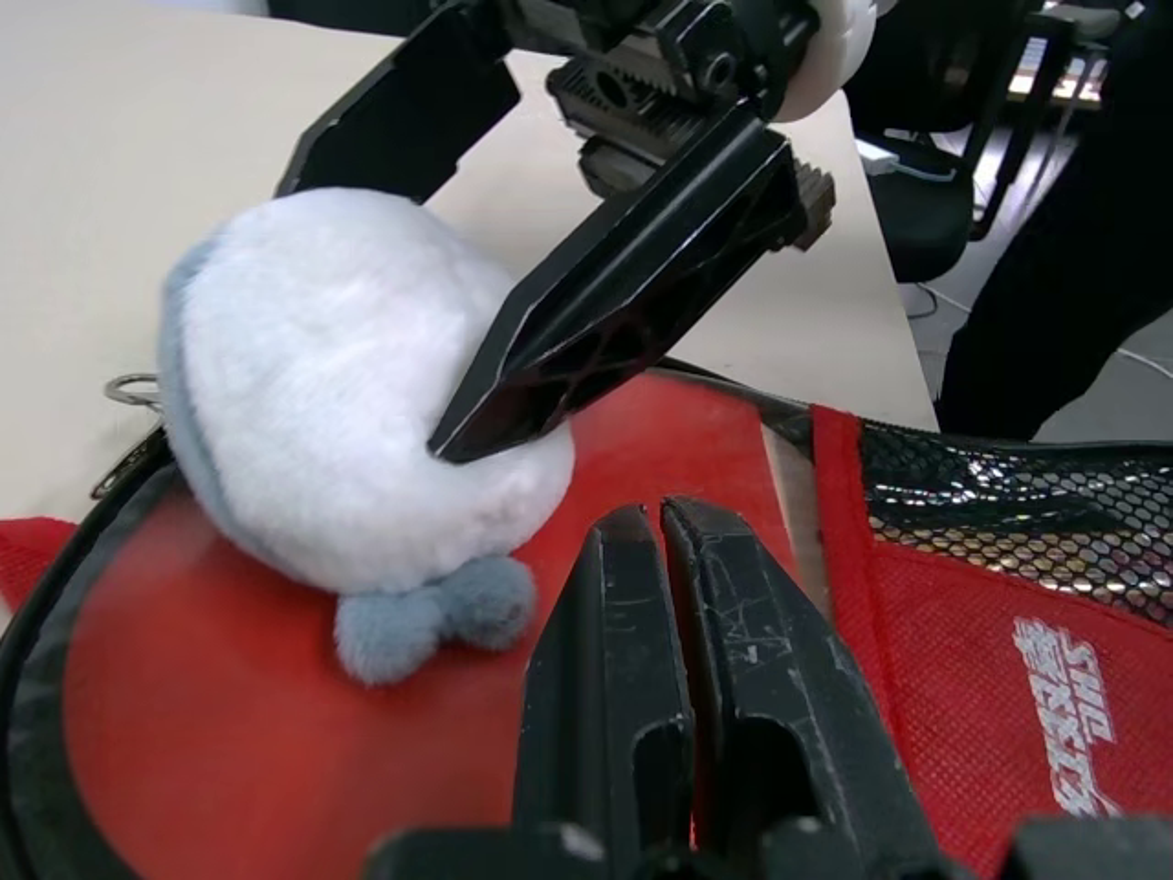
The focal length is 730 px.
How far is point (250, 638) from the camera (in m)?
0.131
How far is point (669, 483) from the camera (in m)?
0.172
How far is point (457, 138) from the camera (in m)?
0.168
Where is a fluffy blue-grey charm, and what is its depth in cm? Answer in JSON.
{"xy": [327, 321], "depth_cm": 12.1}
